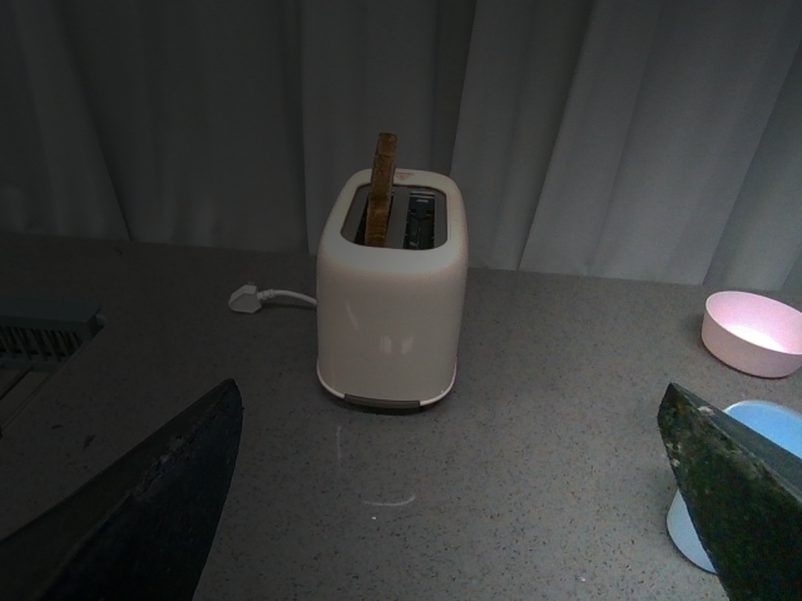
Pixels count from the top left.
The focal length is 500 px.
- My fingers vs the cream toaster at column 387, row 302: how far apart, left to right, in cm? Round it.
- 2 cm to the left
